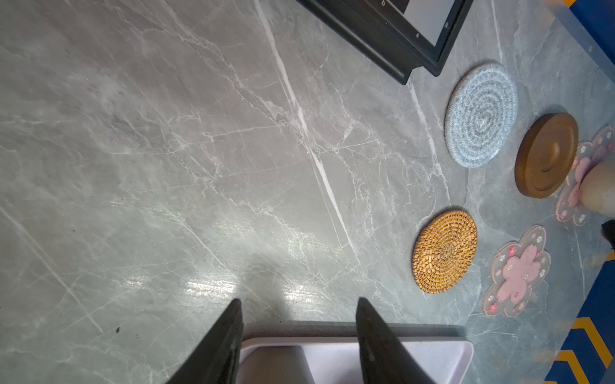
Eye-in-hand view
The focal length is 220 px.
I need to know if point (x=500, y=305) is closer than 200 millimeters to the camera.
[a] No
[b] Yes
[a] No
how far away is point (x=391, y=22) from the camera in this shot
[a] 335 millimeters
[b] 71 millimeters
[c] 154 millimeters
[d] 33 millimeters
[c] 154 millimeters
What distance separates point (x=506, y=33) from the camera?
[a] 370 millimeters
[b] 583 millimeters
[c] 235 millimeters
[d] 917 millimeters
[c] 235 millimeters
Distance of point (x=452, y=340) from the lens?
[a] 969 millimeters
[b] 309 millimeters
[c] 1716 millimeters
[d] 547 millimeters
[b] 309 millimeters
